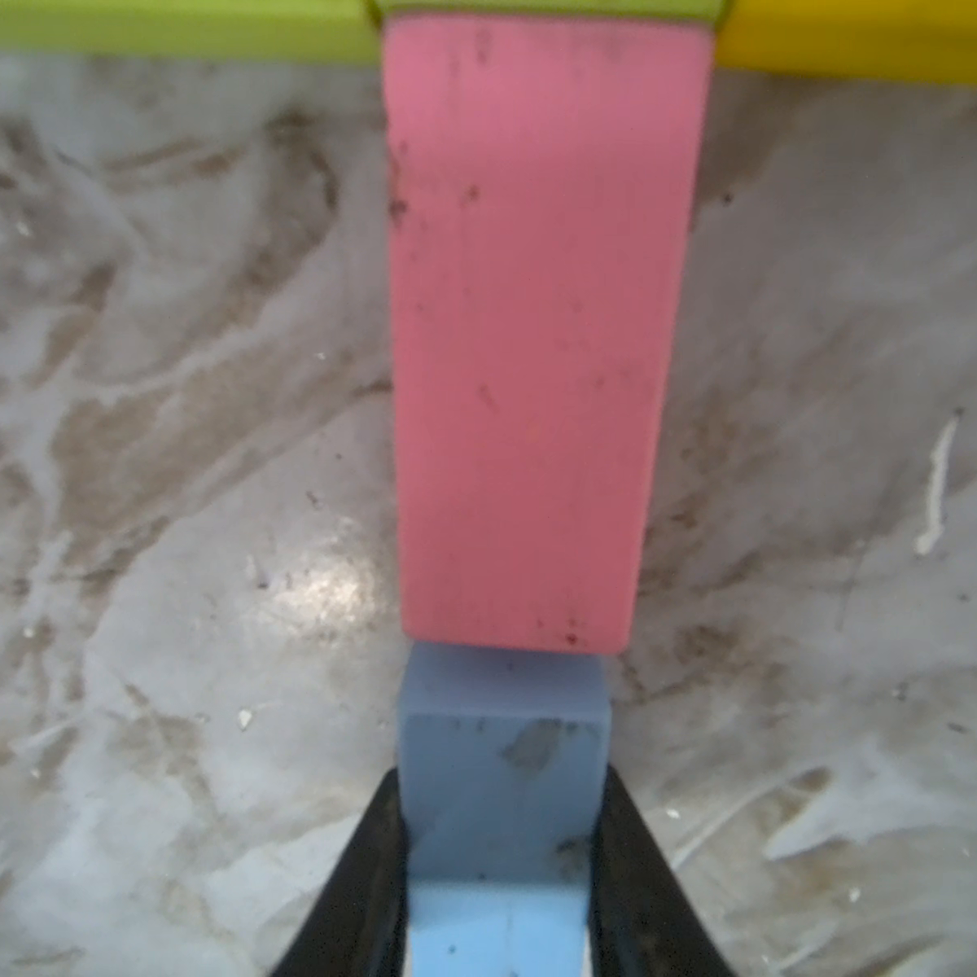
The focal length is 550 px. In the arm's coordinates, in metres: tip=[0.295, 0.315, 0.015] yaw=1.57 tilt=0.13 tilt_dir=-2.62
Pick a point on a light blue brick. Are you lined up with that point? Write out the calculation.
Light blue brick: at (505, 761)
Where the gripper would land: (505, 796)
Offset right in the image ≈ 0.001 m
Offset up in the image ≈ 0.022 m
Image right, in the arm's axes = (cos(yaw), sin(yaw)) = (cos(1.57), sin(1.57)) = (0.001, 1.000)
Image up, in the arm's axes = (-sin(yaw), cos(yaw)) = (-1.000, 0.001)
Move = offset right × image right + offset up × image up = 0.001 × (0.001, 1.000) + 0.022 × (-1.000, 0.001) = (-0.022, 0.001) m
New position = tip + move = (0.295, 0.315) + (-0.022, 0.001) = (0.273, 0.316) m
Distance to move = √((-0.022)² + 0.001²) = 0.022 m
Lined up (within 0.02 m)? 0.022 ≥ 0.02, so no
